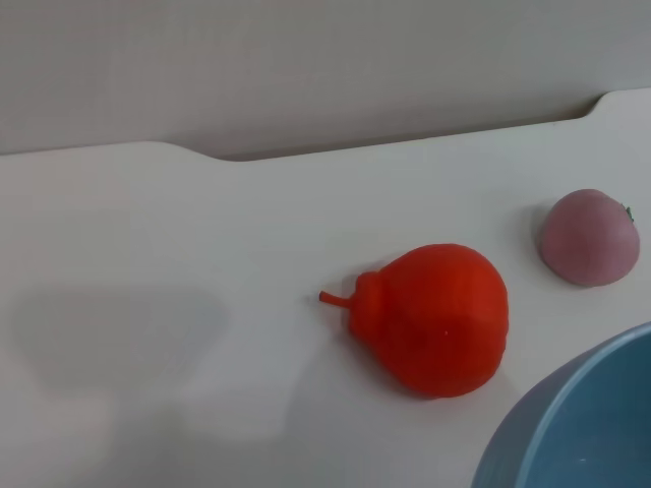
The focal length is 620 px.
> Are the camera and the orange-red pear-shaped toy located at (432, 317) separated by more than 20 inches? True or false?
false
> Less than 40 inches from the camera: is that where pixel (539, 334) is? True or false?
true
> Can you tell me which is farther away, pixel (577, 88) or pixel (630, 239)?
Pixel (577, 88) sits farther back.
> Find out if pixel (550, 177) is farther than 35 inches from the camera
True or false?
false
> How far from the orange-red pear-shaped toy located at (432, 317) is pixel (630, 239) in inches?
Straight line: 6.4 inches.
